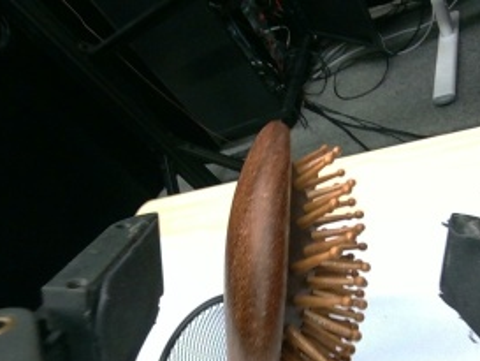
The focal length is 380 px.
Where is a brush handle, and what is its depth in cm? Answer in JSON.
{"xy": [257, 245], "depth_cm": 9.3}
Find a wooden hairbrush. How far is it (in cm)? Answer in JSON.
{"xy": [296, 303], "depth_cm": 10.5}
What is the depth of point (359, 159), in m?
0.425
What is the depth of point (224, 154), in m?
1.781
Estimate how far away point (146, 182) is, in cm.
170.1
